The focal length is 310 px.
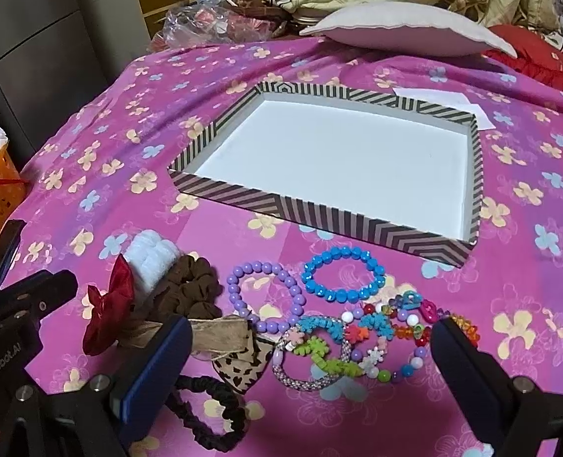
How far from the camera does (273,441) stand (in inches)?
7.00

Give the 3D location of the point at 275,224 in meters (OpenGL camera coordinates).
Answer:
(-0.006, 0.004, -0.304)

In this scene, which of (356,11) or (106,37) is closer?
(356,11)

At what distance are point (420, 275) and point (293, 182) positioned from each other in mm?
169

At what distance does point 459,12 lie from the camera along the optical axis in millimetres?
665

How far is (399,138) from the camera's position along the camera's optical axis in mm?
359

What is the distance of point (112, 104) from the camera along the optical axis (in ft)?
2.087

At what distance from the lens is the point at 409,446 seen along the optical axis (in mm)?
157

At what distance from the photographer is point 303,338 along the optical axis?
0.223 metres

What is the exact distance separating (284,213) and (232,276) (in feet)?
0.257

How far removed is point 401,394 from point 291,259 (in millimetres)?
150

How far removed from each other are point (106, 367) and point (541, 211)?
1.609ft

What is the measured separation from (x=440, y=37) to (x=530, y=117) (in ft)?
0.745

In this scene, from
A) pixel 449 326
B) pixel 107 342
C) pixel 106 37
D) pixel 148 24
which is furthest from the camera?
pixel 106 37

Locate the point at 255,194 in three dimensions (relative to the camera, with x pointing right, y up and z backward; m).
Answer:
(-0.025, 0.032, -0.288)

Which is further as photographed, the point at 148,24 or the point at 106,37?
the point at 106,37

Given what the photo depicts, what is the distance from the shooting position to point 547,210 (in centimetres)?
25.3

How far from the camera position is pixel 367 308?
22.5cm

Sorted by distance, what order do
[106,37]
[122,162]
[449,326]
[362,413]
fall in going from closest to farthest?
[449,326] < [362,413] < [122,162] < [106,37]

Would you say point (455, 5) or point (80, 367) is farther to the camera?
point (455, 5)

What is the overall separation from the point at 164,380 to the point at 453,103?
51.1 centimetres

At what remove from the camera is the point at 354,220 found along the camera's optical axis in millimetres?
252

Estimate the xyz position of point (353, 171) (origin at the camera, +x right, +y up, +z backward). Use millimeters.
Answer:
(81, 65, -332)
